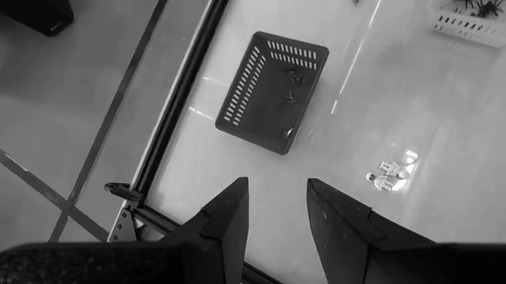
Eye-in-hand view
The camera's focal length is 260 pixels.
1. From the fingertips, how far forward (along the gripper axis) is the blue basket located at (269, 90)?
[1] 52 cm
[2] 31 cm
[2] 31 cm
